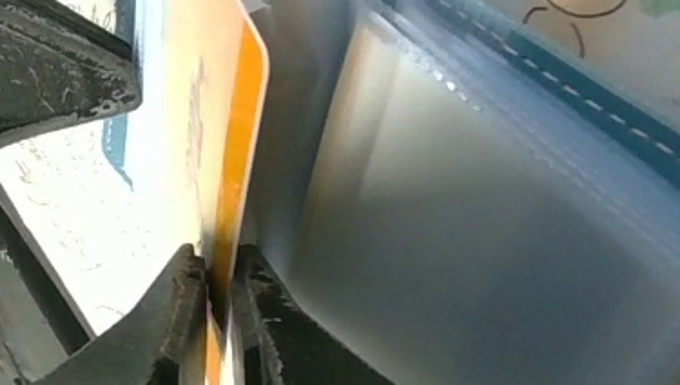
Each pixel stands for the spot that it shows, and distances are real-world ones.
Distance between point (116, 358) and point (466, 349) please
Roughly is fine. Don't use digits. Five centimetres.
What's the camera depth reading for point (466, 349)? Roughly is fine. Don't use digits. Twelve centimetres.
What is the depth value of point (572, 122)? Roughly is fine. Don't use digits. Ten centimetres.
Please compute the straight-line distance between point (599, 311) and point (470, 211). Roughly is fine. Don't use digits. Two centimetres.
